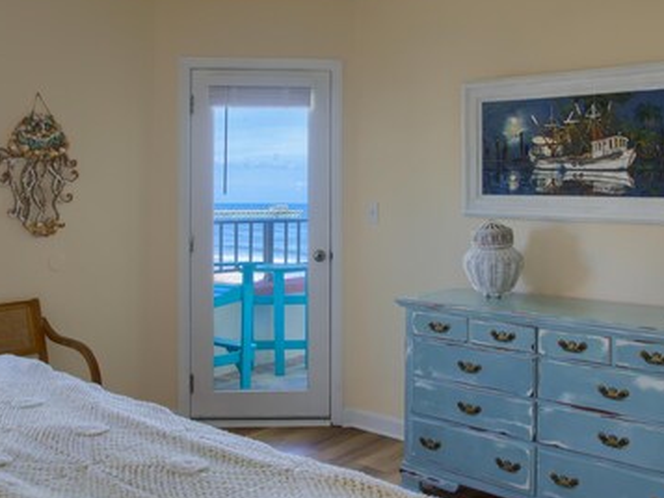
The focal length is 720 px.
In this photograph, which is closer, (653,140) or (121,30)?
(653,140)

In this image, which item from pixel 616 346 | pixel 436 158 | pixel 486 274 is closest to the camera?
pixel 616 346

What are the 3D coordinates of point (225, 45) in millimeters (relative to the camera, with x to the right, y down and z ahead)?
(-579, -1114, 3857)

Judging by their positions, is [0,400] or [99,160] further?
[99,160]

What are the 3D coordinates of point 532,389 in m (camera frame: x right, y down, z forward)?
(0.77, 0.54, 2.79)

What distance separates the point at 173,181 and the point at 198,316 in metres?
0.76

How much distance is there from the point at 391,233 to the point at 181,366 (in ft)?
4.49

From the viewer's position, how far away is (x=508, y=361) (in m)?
2.84

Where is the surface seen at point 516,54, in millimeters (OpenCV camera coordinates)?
(871, -920, 3314)

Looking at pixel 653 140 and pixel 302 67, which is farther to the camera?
pixel 302 67

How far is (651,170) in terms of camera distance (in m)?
2.89

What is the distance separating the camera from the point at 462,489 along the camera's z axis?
3191 mm

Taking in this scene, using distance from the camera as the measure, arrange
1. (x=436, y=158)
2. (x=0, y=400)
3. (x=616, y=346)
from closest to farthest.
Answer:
(x=0, y=400), (x=616, y=346), (x=436, y=158)

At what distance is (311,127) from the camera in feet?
12.9

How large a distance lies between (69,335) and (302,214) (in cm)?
134

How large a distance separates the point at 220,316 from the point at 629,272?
2.16 meters

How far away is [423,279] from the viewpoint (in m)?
3.73

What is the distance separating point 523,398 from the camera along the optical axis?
281 cm

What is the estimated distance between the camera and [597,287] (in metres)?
3.10

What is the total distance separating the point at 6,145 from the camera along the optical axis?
3.33 meters

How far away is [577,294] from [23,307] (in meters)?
2.54

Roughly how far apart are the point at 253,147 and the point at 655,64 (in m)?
2.06

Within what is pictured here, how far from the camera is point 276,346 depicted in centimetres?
407
